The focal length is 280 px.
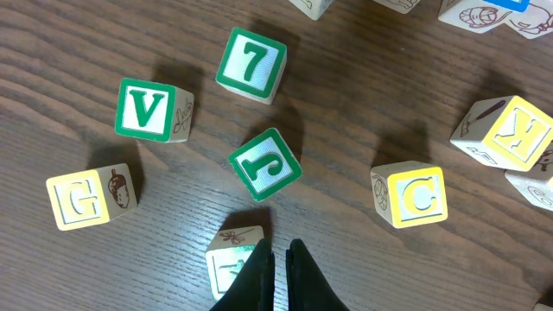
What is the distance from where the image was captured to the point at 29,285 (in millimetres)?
190

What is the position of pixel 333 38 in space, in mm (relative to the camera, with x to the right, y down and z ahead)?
(34, -72, 172)

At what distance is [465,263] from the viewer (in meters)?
0.18

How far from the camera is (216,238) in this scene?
17.1cm

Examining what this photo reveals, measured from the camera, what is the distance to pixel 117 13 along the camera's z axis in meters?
0.17

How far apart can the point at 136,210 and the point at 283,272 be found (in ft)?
0.34

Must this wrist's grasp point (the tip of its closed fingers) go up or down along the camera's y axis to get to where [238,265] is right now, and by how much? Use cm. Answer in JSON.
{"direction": "down", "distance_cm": 2.7}

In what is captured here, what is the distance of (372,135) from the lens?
0.18m

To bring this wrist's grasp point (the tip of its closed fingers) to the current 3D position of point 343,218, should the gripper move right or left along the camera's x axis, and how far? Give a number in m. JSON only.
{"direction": "right", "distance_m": 0.043}

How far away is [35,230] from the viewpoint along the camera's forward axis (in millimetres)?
186

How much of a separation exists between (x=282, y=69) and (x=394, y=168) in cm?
8.6

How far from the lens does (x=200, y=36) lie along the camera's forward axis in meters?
0.17

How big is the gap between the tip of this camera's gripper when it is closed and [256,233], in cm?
7.6

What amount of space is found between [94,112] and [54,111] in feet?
0.09

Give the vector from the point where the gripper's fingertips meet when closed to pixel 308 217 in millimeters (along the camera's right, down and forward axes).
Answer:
(21, 6, 86)

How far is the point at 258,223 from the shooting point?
18.2cm

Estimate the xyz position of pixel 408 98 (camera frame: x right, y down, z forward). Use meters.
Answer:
(0.081, -0.036, 0.174)

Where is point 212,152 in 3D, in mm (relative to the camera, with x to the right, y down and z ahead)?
(-42, -2, 179)

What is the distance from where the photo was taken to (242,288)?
0.204 ft

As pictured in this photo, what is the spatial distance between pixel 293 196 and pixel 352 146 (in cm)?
4.9

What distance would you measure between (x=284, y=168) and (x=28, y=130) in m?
0.17

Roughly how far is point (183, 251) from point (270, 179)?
86mm

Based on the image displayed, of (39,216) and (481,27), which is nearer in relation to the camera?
(481,27)

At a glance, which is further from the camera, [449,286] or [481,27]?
[449,286]
